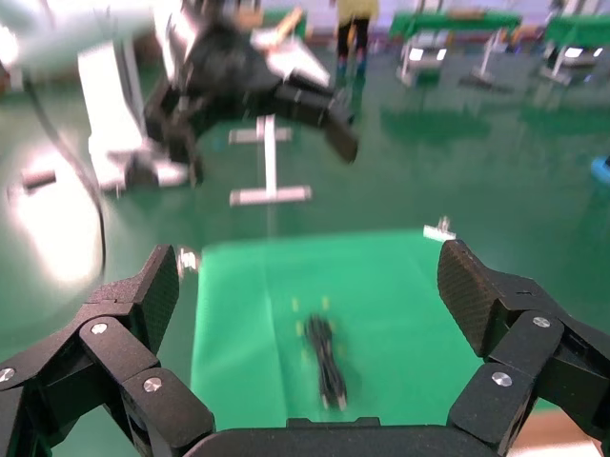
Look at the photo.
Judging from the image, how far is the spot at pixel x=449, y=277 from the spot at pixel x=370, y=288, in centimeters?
58.3cm

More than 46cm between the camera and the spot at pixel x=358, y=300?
yep

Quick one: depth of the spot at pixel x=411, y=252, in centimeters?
80.5cm

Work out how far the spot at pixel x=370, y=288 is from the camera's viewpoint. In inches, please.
28.3in

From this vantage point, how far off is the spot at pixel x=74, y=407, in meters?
0.093m

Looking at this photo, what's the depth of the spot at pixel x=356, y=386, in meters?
0.576m

